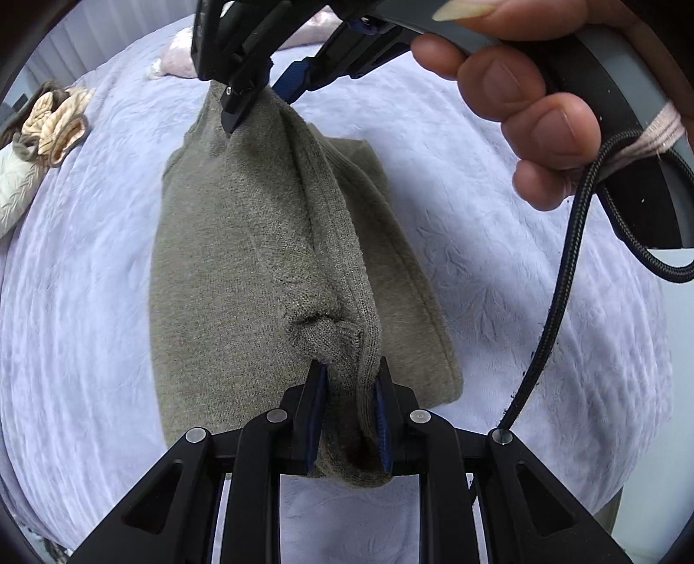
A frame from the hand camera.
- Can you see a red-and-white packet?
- no
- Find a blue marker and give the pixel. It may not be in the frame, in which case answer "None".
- None
